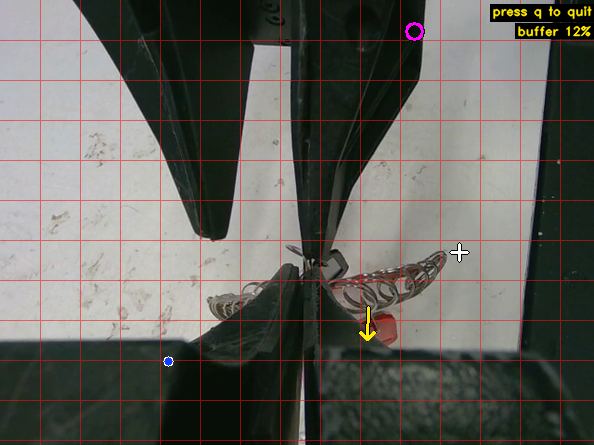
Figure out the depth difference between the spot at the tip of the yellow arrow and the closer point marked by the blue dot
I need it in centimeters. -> about 4.5 cm
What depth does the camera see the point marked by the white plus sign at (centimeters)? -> about 26.0 cm
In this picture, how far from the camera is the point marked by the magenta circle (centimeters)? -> about 11.7 cm
